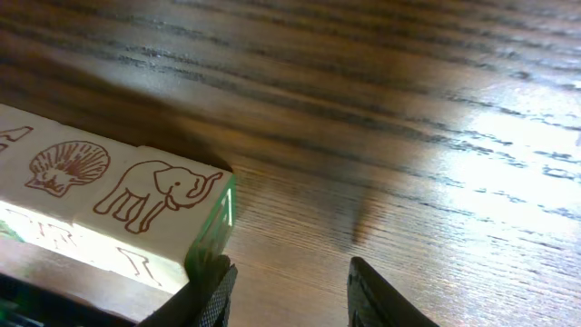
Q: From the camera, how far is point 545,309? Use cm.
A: About 9.0cm.
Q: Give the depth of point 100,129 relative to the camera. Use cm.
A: About 9.3cm.
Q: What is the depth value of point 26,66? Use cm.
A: About 8.3cm.
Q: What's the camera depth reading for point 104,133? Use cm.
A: About 9.4cm.
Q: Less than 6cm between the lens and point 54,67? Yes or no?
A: No.
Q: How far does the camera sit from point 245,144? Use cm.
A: About 7.9cm.
